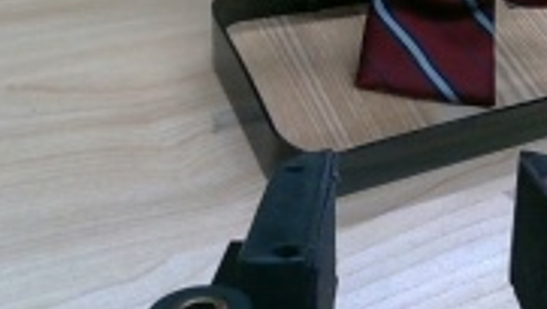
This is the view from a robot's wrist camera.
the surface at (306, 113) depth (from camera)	27.1 cm
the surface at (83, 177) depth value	25.2 cm
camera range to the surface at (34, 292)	22.2 cm
